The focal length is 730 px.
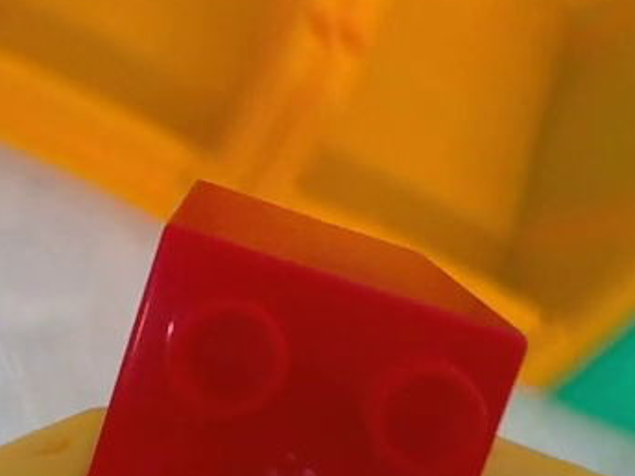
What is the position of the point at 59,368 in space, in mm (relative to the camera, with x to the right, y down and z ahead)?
(-82, 42, 229)

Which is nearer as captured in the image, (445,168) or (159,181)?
(159,181)

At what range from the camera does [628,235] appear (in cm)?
23.6

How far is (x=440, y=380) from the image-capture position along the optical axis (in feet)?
0.21

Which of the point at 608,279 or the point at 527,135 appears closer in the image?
the point at 608,279

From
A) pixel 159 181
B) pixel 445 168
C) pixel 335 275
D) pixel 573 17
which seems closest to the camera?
pixel 335 275

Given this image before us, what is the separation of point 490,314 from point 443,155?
0.726 feet

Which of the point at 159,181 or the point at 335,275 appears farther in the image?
the point at 159,181

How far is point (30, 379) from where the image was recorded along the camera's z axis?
0.23 metres

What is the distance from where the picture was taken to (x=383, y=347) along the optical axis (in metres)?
0.07

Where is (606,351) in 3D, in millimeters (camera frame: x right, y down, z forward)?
(91, 36, 243)

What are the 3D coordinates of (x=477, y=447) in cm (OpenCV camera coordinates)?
(1.4, 1.8, 6.6)

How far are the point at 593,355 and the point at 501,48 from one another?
5.11 inches

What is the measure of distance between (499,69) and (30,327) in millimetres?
206

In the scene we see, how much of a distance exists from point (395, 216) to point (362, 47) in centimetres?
9.5

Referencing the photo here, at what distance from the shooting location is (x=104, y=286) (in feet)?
0.78

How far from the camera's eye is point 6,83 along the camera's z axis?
7.73 inches

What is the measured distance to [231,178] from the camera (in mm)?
209

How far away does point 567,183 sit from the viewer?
27.6 centimetres

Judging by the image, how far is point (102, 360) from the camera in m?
0.23

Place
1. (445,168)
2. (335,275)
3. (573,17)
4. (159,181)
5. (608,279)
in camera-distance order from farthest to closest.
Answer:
(573,17) > (445,168) > (608,279) > (159,181) > (335,275)

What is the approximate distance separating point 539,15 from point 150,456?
29.3cm

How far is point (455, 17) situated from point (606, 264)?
11.9cm
